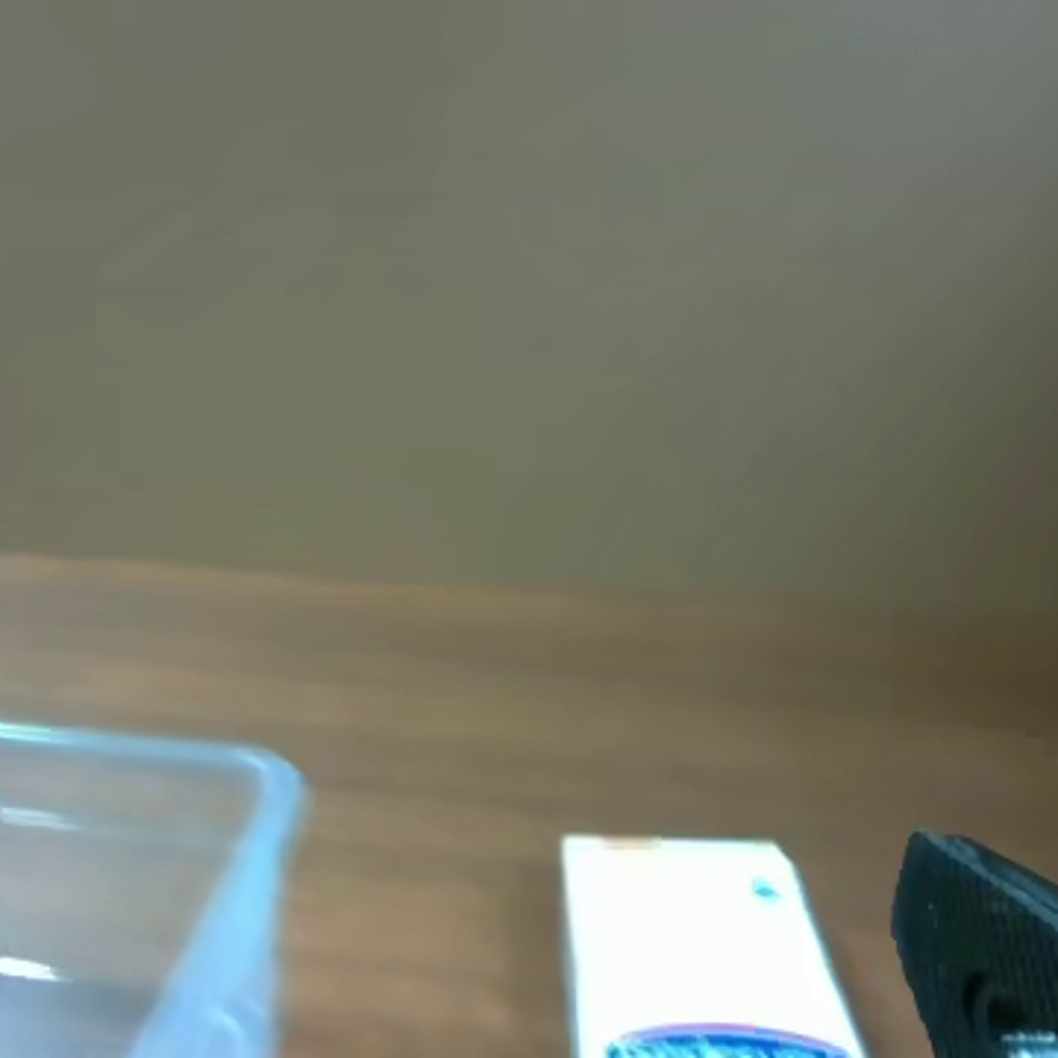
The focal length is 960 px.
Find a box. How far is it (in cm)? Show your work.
Location: (695, 927)
Edges: (565, 946), (824, 946)
Span in the image = 824 - 565 = 259 px
Physical span: about 8.4 cm
Distance = focal length * physical span / span in the image = 960 * 8.4 / 259 = 31.1 cm
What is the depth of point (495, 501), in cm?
62.5
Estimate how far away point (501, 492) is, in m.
0.623
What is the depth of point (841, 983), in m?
0.341
